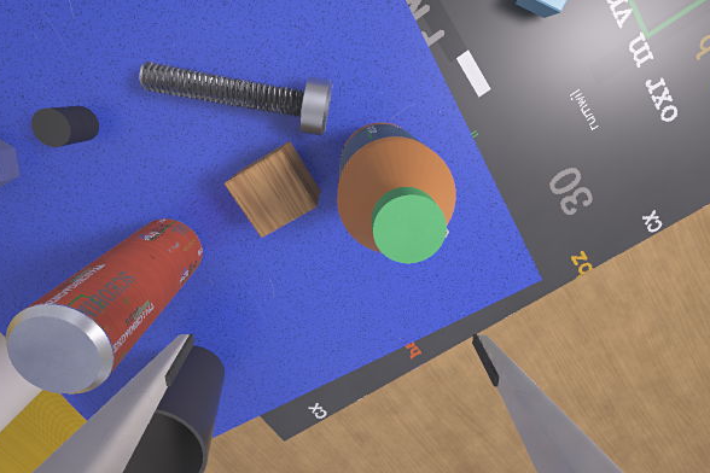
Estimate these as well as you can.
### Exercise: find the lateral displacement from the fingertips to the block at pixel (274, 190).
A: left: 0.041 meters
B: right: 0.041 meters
A

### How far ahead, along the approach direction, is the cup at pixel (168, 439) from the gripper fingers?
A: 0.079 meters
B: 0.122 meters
B

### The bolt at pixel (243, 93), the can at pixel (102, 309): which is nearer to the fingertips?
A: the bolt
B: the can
B

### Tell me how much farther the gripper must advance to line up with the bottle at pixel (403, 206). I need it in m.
0.024 meters

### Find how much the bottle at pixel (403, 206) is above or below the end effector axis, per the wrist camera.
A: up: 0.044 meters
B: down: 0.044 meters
A

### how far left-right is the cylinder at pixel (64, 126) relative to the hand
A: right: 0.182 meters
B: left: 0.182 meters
B

